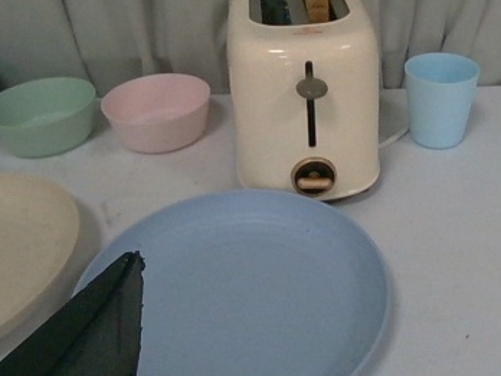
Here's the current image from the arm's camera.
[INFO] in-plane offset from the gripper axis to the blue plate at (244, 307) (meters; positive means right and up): (-0.056, -0.259)
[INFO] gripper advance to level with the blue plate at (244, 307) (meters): 0.224
